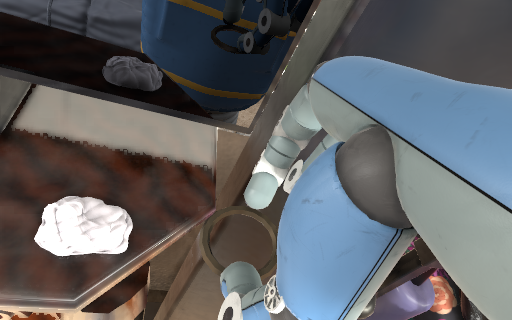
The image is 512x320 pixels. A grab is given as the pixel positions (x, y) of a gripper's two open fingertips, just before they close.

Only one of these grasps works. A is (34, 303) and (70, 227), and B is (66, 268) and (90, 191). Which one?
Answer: B

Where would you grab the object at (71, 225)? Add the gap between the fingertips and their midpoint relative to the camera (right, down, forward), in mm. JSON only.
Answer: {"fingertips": [[72, 268], [98, 193]], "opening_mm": 77, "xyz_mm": [-153, 62, 303]}

